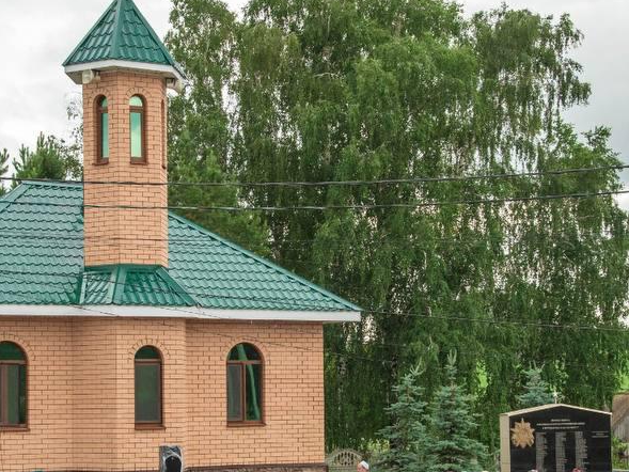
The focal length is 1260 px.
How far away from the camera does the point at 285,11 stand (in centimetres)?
3901

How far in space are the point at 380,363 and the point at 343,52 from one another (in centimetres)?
950

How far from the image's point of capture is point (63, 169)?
39.9m

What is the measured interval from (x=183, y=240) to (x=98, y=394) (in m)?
4.45

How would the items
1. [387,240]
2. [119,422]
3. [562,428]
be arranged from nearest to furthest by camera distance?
1. [119,422]
2. [562,428]
3. [387,240]

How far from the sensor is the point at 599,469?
95.3 feet

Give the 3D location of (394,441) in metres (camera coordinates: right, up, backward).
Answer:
(2.06, -5.29, -32.20)

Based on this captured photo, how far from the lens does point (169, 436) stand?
23904 mm

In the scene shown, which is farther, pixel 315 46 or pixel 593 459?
pixel 315 46

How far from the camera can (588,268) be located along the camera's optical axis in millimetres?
40188

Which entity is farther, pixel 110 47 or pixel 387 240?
pixel 387 240

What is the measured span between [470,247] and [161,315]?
49.9 ft

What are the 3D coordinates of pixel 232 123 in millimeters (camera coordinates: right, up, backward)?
(-2530, 3461, -39246)

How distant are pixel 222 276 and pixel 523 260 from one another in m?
16.2

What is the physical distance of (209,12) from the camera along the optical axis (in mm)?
40513

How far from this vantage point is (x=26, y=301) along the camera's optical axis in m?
23.4

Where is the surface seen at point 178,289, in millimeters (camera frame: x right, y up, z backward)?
(-2613, -1042, -24367)

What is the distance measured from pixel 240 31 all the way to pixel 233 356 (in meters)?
15.5

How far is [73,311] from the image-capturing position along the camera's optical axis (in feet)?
77.0

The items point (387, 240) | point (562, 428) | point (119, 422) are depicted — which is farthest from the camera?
point (387, 240)

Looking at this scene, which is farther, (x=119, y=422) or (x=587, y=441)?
(x=587, y=441)

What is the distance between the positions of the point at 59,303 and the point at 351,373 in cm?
1506

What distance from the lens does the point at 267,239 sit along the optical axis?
121 feet
